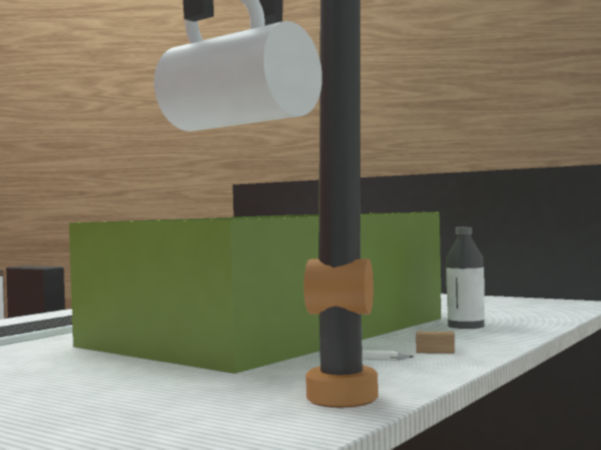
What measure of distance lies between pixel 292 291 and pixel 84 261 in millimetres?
382

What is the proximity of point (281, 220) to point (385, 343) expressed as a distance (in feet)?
0.977

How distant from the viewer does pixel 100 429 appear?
31.54 inches

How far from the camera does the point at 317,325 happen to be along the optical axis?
120.4cm

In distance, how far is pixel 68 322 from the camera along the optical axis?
150.9cm

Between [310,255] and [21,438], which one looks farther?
[310,255]

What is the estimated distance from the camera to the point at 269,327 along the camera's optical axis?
3.659 ft

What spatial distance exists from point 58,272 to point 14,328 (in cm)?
81.2

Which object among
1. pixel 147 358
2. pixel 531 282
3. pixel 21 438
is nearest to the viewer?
pixel 21 438

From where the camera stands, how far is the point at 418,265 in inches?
57.03

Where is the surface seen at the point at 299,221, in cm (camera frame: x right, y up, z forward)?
(-0.2, 0.5, 117.0)

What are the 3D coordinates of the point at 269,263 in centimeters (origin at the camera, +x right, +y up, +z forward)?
(-4.7, -5.9, 111.5)

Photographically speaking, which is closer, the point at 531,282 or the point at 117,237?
the point at 117,237

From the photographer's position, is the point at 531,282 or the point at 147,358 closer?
the point at 147,358

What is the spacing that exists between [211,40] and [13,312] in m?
1.972

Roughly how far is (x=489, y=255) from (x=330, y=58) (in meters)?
1.095

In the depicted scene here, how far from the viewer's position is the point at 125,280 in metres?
1.211

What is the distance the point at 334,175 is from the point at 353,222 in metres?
0.061

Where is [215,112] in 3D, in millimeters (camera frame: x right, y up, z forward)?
(-61, 81, 532)

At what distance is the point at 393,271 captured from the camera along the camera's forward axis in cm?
138.1

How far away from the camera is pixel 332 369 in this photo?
2.868 ft

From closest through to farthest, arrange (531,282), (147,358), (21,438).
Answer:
(21,438) → (147,358) → (531,282)

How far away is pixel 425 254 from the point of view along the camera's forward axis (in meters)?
1.471
